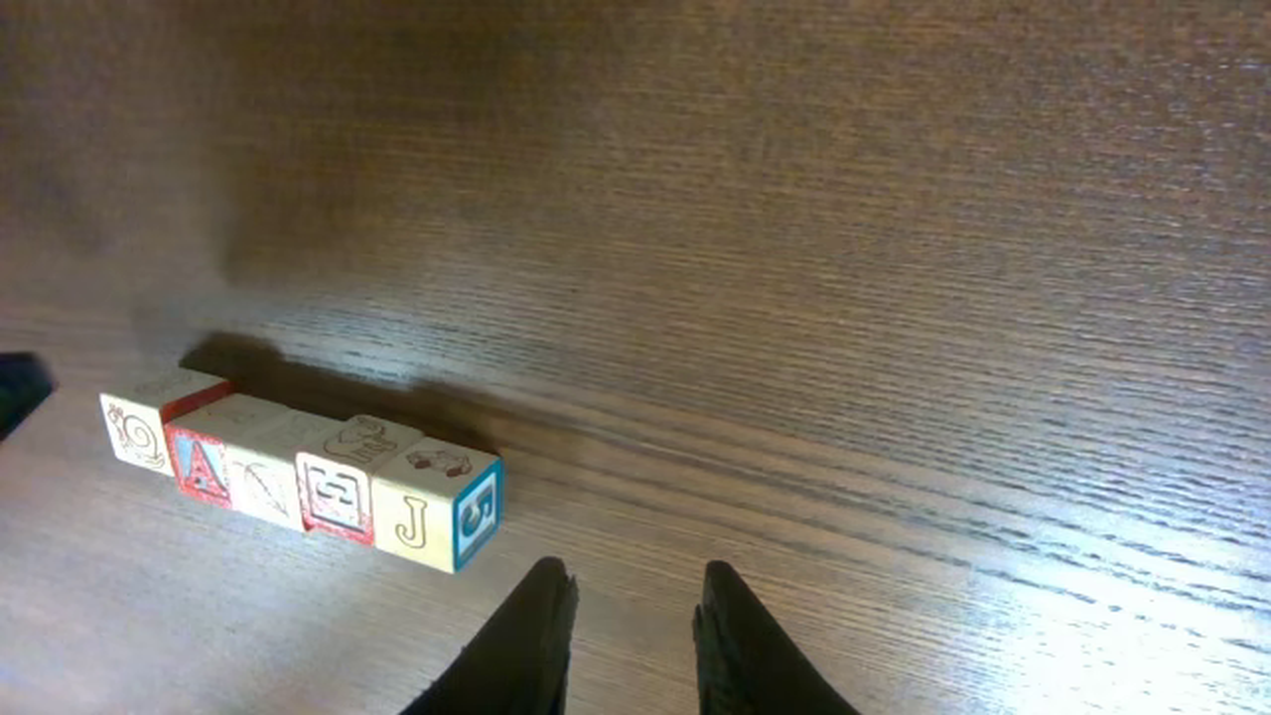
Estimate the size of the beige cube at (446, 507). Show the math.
Real size ~ 4.4 cm
Opposite edges: (373, 488), (500, 521)
Apparent size = sqrt((500 - 373)**2 + (521 - 488)**2) = 131 px
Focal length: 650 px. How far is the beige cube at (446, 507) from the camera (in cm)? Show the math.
Depth = focal length * real size / apparent size = 650 * 4.4 / 131 = 21.8 cm
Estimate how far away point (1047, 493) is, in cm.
16.6
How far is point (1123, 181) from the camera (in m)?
0.14
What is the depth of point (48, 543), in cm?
34.7
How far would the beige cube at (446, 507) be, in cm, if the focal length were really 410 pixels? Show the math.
Depth = focal length * real size / apparent size = 410 * 4.4 / 131 = 13.8 cm
